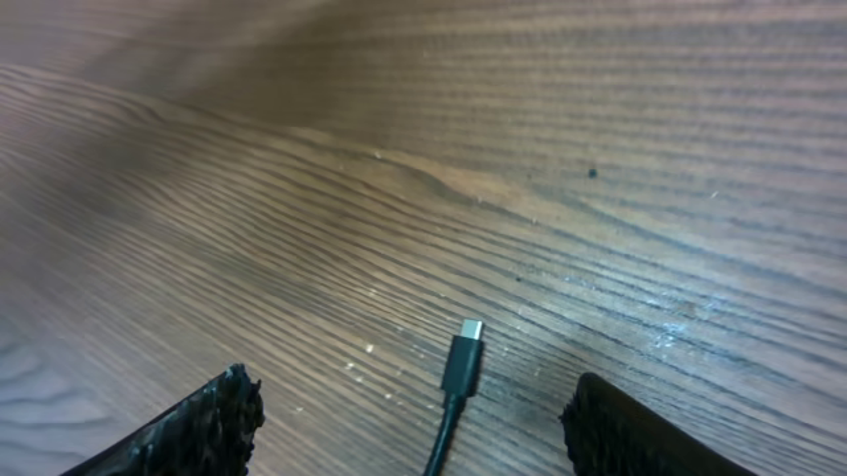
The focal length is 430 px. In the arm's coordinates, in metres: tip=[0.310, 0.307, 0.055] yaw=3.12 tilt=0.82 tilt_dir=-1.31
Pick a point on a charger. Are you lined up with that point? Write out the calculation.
Charger: at (462, 357)
Going straight down, the gripper lands at: (472, 394)
Error right in the picture: about -0.002 m
Error up in the picture: about 0.013 m
Picture right, in the arm's axes = (cos(yaw), sin(yaw)) = (cos(3.12), sin(3.12)) = (-1.000, 0.022)
Picture up, in the arm's axes = (-sin(yaw), cos(yaw)) = (-0.022, -1.000)
Move = error right * picture right + error up * picture up = -0.002 * (-1.000, 0.022) + 0.013 * (-0.022, -1.000) = (0.002, -0.013) m
Goal = tip + move = (0.310, 0.307) + (0.002, -0.013) = (0.312, 0.294) m
Length of the move = sqrt(0.002^2 + (-0.013)^2) = 0.013 m
Lined up (within 0.02 m)? 0.013 < 0.02, so yes
